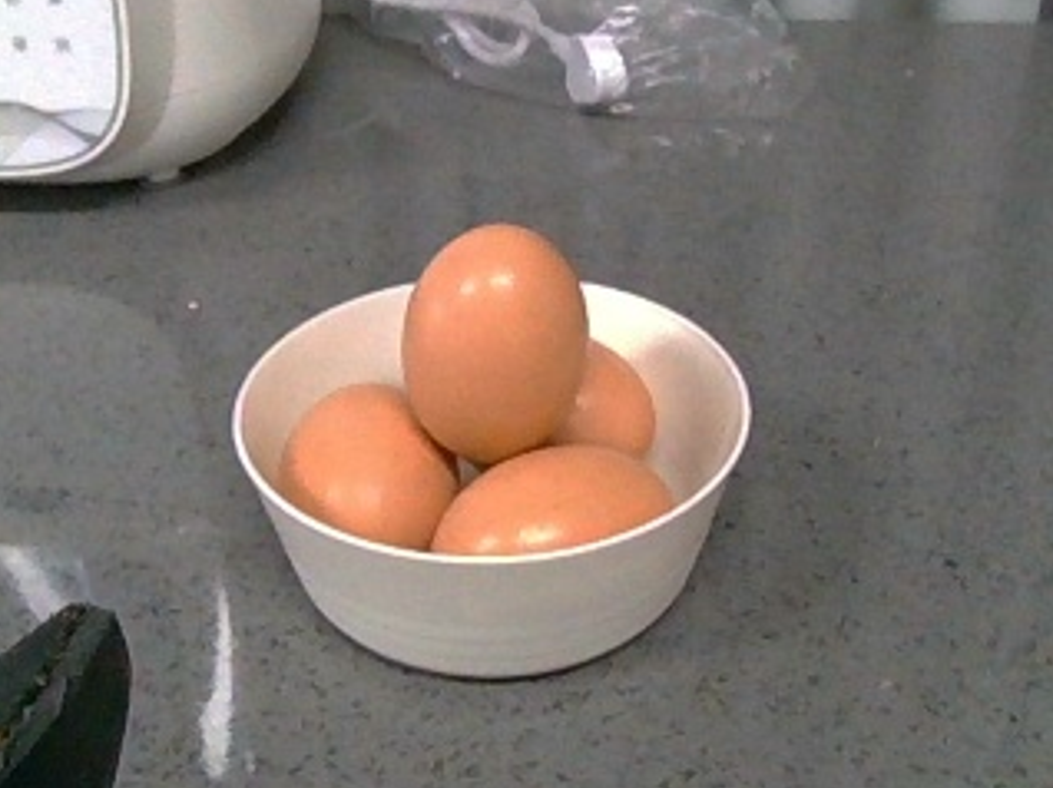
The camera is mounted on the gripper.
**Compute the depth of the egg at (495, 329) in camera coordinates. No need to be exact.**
29 centimetres

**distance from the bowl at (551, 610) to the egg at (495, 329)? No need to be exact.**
6 centimetres

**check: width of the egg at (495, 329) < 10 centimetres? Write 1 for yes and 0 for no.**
1

